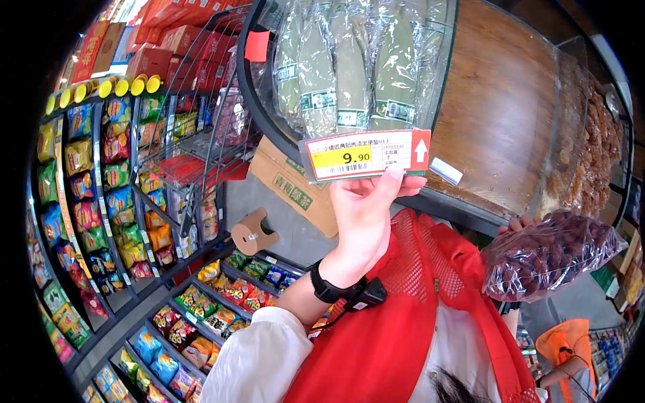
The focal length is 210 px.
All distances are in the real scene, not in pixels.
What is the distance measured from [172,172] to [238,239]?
99.3cm

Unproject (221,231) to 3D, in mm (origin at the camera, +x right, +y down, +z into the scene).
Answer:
(-1102, 141, 1668)

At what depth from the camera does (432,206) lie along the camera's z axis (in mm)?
425

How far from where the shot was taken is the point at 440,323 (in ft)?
0.77

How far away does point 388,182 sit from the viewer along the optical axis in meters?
0.16

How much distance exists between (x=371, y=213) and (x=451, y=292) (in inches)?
8.90

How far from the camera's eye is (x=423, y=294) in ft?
0.92

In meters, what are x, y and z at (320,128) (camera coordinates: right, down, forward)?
(-0.054, -0.229, 0.503)

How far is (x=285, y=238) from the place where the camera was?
1651mm

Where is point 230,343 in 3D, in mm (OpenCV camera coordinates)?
(-131, 150, 184)

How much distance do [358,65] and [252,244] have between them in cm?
133.7

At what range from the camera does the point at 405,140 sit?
0.477 ft

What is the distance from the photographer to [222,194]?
61.78 inches

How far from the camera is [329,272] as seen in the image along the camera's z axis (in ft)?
0.76

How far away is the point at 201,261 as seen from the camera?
1563mm

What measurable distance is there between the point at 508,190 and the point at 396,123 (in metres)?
0.41

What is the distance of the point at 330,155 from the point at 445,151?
19.00 inches
